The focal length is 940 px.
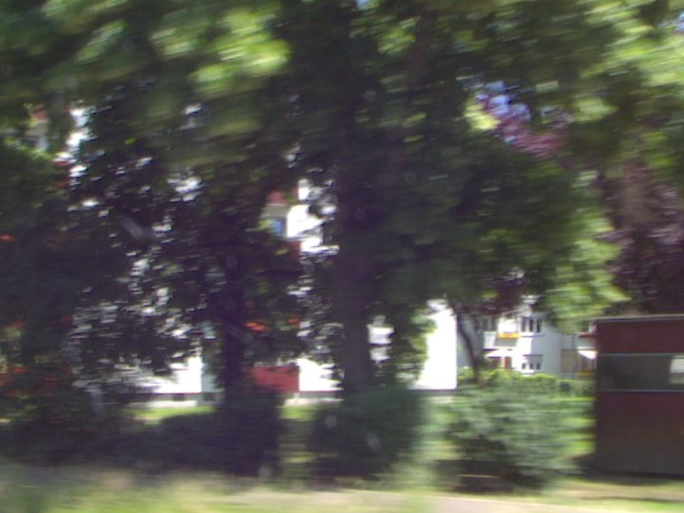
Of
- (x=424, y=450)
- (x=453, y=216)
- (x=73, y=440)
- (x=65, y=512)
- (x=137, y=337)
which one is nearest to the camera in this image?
(x=65, y=512)

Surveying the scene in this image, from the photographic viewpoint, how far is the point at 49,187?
23.0 m

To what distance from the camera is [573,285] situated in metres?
16.6

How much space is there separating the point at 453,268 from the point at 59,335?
6.00 meters

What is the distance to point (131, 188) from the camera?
21574 millimetres

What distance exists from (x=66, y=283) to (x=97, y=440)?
2.30m

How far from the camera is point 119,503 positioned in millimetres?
8447

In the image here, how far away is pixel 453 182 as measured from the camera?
15.2m

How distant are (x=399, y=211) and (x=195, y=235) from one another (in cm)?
1285

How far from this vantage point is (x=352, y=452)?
1143 cm

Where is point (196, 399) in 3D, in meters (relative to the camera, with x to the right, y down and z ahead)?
(-6.34, 5.94, 40.13)

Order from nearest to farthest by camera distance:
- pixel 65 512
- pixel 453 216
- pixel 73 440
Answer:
pixel 65 512 → pixel 73 440 → pixel 453 216

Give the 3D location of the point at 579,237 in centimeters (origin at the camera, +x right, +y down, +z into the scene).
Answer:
(405, -26, 1702)

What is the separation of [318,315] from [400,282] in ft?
28.0

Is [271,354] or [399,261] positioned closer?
[399,261]

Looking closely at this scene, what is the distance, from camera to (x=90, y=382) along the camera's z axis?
44.5 feet

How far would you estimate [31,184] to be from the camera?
25.3m

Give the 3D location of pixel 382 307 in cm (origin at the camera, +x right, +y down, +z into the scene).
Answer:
(55, 71, 1350)

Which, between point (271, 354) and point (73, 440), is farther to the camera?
point (271, 354)

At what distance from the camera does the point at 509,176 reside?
15.4m

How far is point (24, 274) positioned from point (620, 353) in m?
8.88

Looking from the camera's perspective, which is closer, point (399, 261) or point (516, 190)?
point (399, 261)

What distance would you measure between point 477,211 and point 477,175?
92cm
